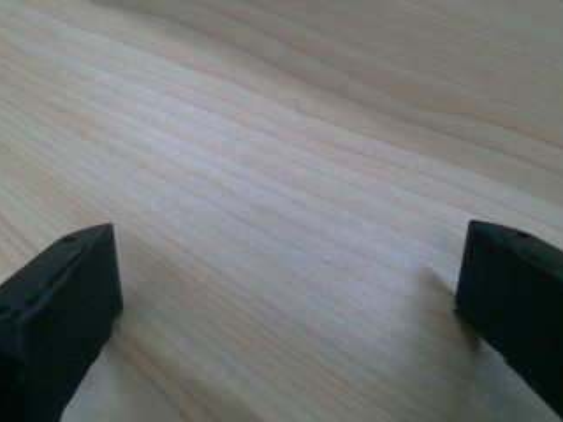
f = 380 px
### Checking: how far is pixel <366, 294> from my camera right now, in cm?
10.3cm

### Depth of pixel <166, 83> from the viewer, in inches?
5.3in

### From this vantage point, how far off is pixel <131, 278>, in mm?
101mm

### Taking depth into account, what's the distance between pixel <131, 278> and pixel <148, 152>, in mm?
42mm

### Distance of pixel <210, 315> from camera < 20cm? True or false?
true

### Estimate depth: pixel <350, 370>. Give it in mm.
94mm

